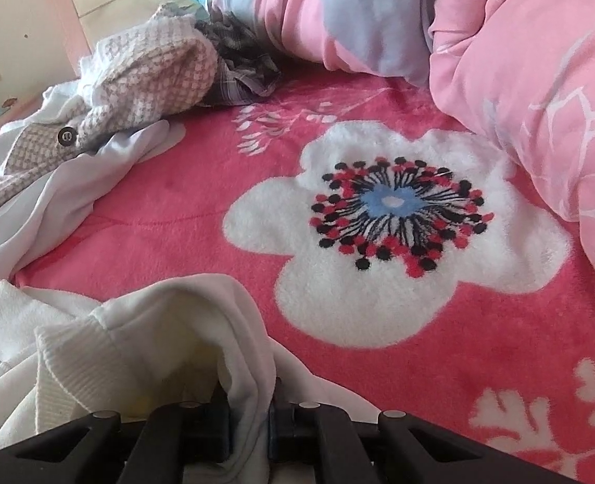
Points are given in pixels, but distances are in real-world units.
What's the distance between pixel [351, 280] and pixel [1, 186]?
0.460 m.
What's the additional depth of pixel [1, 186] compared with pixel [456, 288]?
0.207 m.
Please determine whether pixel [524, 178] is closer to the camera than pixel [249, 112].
Yes.
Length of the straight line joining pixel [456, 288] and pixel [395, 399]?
0.070 m.
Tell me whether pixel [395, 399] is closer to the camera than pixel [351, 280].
Yes.
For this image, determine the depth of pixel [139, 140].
0.399 m.
